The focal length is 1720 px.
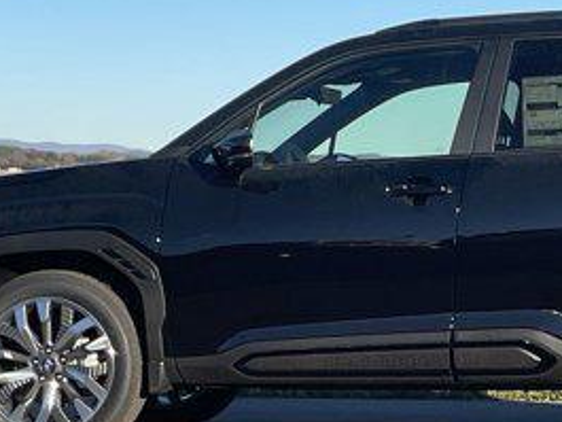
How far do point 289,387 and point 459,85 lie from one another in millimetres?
1508

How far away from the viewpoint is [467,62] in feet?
24.7

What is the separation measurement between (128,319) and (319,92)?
1.31 metres

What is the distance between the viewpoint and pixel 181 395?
29.1ft

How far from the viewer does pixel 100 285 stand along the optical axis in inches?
301

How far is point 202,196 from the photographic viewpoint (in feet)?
24.9

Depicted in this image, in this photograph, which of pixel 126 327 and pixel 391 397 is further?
pixel 391 397

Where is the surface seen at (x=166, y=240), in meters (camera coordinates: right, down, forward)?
(-0.50, 0.13, 7.56)

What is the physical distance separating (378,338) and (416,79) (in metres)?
1.20

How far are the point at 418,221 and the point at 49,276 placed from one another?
169 centimetres

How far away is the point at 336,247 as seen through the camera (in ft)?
24.0

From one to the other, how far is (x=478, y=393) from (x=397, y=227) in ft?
10.6

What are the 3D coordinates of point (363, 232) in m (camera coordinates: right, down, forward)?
(0.35, 0.09, 7.30)

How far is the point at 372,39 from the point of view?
773cm

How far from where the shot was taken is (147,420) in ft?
29.3

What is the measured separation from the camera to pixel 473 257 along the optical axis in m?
7.15

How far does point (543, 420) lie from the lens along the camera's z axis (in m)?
8.69

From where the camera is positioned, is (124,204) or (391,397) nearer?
(124,204)

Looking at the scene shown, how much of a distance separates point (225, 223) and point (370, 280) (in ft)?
2.29

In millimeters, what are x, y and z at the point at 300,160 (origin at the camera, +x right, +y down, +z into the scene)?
(84, -223, 7562)
